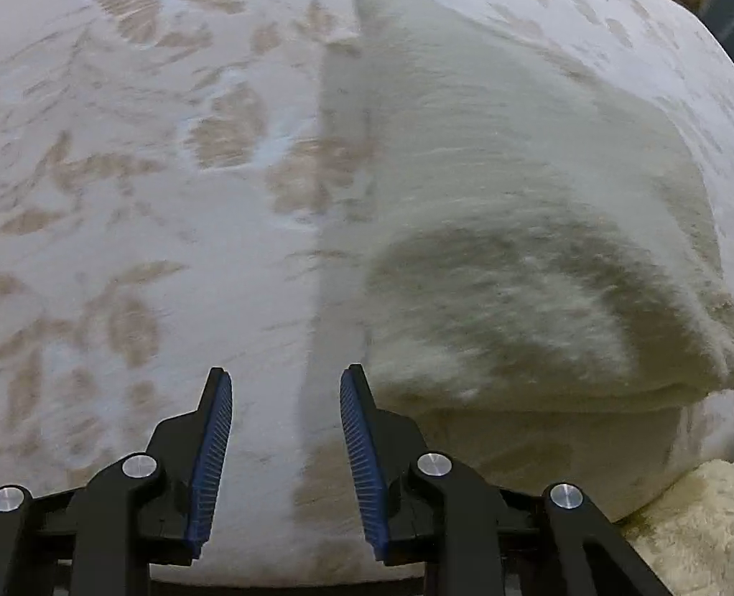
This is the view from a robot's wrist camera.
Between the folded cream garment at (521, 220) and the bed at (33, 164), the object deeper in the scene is the bed.
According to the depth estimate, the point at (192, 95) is 233 mm from the camera.
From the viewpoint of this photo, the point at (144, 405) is 168 mm away.
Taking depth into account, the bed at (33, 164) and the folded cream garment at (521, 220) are 248 mm apart.
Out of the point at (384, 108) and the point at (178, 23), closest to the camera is the point at (384, 108).
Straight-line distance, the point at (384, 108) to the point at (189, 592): 253 mm.
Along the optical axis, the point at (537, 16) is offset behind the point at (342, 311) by 181 mm.
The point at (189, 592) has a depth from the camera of 170 mm.
